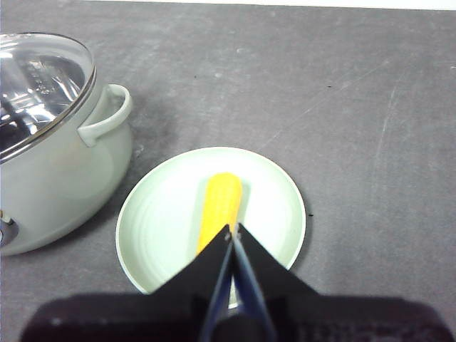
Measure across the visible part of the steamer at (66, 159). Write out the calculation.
True span: about 23.1 cm
Edge pixels: (66, 36), (66, 234)
Span in the image = 234 - 36 = 198 px
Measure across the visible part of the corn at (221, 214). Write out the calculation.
True span: about 3.9 cm
Edge pixels: (201, 211), (237, 217)
Span in the image = sqrt((237 - 201)^2 + (217 - 211)^2) = 36 px
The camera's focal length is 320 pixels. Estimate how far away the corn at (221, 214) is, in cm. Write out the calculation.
Distance from the camera = focal length * true span / span in the image = 320 * 3.9 / 36 = 34.7 cm
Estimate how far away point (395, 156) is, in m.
0.410
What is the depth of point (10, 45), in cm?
39.5
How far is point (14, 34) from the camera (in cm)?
39.9
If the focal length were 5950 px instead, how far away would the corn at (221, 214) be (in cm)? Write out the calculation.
Distance from the camera = focal length * true span / span in the image = 5950 * 3.9 / 36 = 644.6 cm
